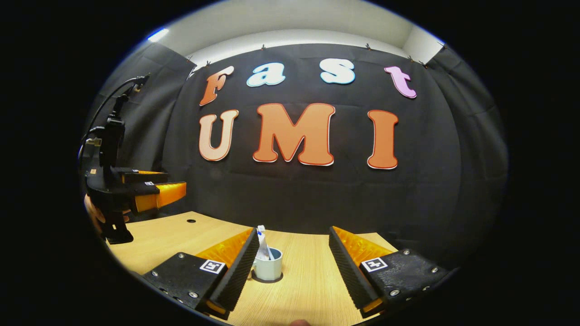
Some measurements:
Input: What distance is point (380, 118) from the camera at?
1. 1540 mm
2. 488 mm
3. 866 mm
Output: 2
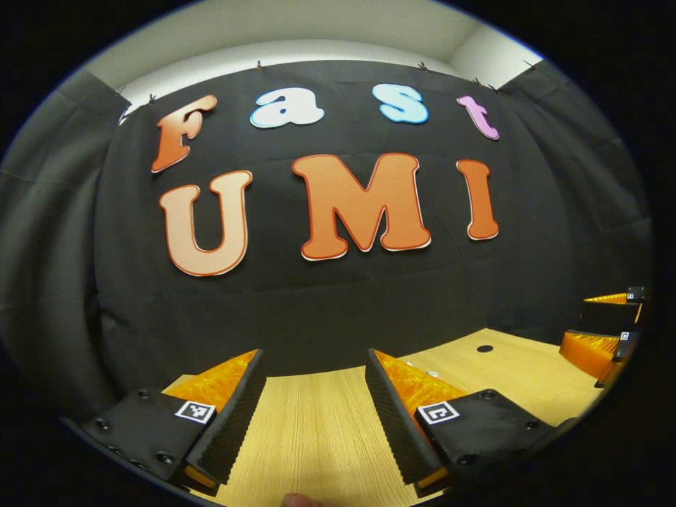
Input: What distance is point (196, 223) from the camera at?
1. 250 mm
2. 492 mm
3. 968 mm
4. 1904 mm
Output: 2
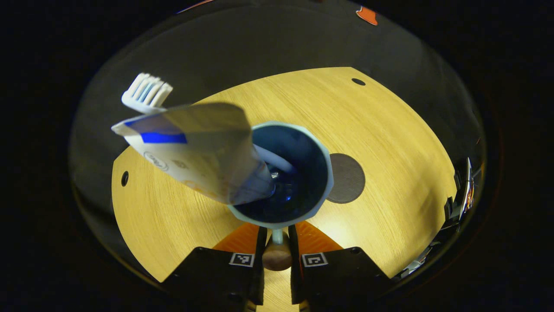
Input: What distance is point (237, 235) from the camera at?
1. 135 mm
2. 58 mm
3. 89 mm
4. 204 mm
Output: 3
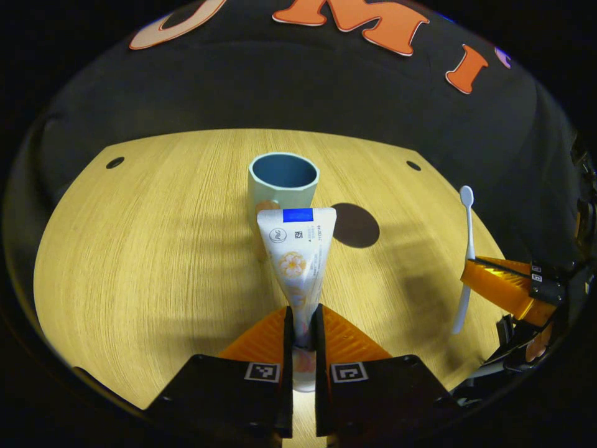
Input: What distance is point (247, 353) from the camera at?
1. 78 mm
2. 16 mm
3. 47 mm
4. 28 mm
Output: 1
